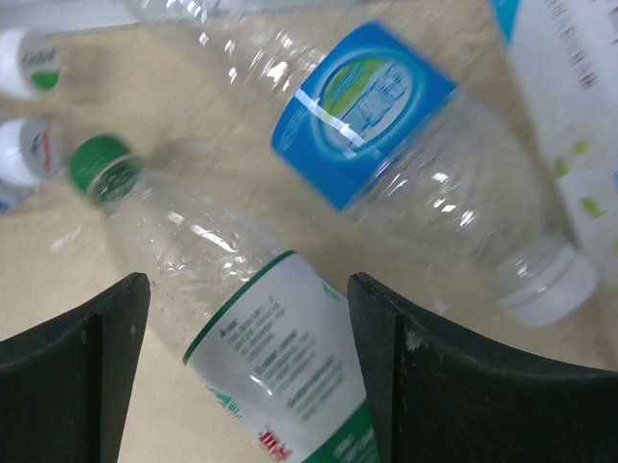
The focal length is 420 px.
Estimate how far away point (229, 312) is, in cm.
13.9
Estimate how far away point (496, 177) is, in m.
0.143
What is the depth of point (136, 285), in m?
0.132
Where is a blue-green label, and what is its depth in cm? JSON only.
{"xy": [366, 98], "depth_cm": 13.7}
